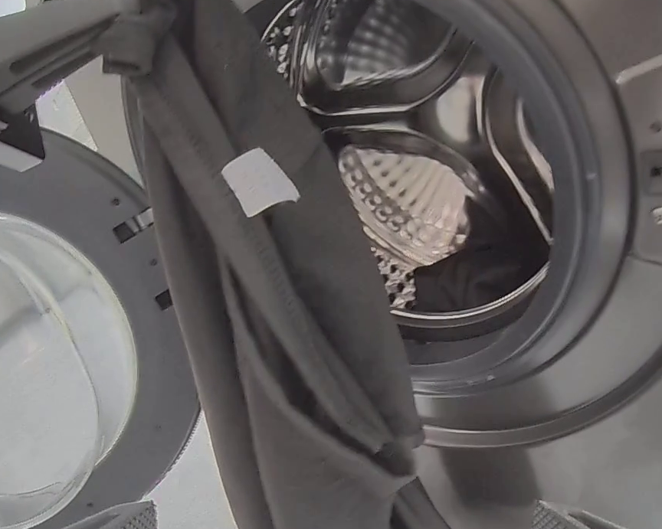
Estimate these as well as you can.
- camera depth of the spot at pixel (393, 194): 0.581 meters
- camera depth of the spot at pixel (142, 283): 0.362 meters
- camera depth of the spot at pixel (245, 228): 0.138 meters
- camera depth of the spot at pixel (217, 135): 0.137 meters
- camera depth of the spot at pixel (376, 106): 0.517 meters
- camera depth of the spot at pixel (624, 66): 0.139 meters
